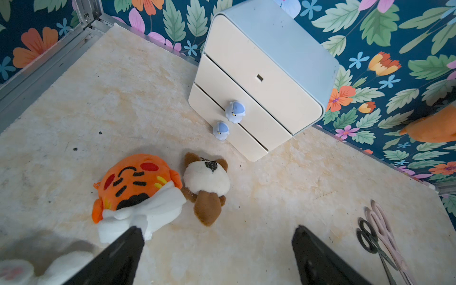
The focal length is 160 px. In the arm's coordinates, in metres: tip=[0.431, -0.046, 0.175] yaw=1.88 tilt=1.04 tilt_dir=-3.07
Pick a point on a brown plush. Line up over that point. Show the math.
Brown plush: at (208, 202)
Where the gripper would land: (178, 237)
Offset right in the picture ≈ 0.030 m
Offset up in the picture ≈ 0.040 m
Picture right, in the arm's axes = (cos(yaw), sin(yaw)) = (cos(1.88), sin(1.88)) = (-0.304, 0.953)
Picture up, in the arm's axes = (-sin(yaw), cos(yaw)) = (-0.953, -0.304)
Move = offset right × picture right + offset up × picture up = 0.030 × (-0.304, 0.953) + 0.040 × (-0.953, -0.304) = (-0.047, 0.016) m
Goal = tip + move = (0.431, -0.046) + (-0.047, 0.016) = (0.384, -0.030) m
Distance to move = √((-0.047)² + 0.016²) = 0.050 m
Lined up to begin with (within 0.02 m)? 0.050 ≥ 0.02, so no
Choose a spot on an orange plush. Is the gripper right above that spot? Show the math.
Orange plush: at (136, 177)
Where the gripper would land: (178, 237)
Offset right in the picture ≈ -0.064 m
Offset up in the picture ≈ 0.056 m
Picture right, in the arm's axes = (cos(yaw), sin(yaw)) = (cos(1.88), sin(1.88)) = (-0.304, 0.953)
Picture up, in the arm's axes = (-sin(yaw), cos(yaw)) = (-0.953, -0.304)
Move = offset right × picture right + offset up × picture up = -0.064 × (-0.304, 0.953) + 0.056 × (-0.953, -0.304) = (-0.034, -0.078) m
Goal = tip + move = (0.431, -0.046) + (-0.034, -0.078) = (0.397, -0.124) m
Distance to move = √((-0.034)² + (-0.078)²) = 0.085 m
Lined up (within 0.02 m)? 0.085 ≥ 0.02, so no
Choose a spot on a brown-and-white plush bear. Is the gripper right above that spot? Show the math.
Brown-and-white plush bear: at (206, 180)
Where the gripper would land: (178, 237)
Offset right in the picture ≈ 0.025 m
Offset up in the picture ≈ 0.069 m
Picture right, in the arm's axes = (cos(yaw), sin(yaw)) = (cos(1.88), sin(1.88)) = (-0.304, 0.953)
Picture up, in the arm's axes = (-sin(yaw), cos(yaw)) = (-0.953, -0.304)
Move = offset right × picture right + offset up × picture up = 0.025 × (-0.304, 0.953) + 0.069 × (-0.953, -0.304) = (-0.073, 0.003) m
Goal = tip + move = (0.431, -0.046) + (-0.073, 0.003) = (0.358, -0.043) m
Distance to move = √((-0.073)² + 0.003²) = 0.073 m
Lined up (within 0.02 m)? 0.073 ≥ 0.02, so no
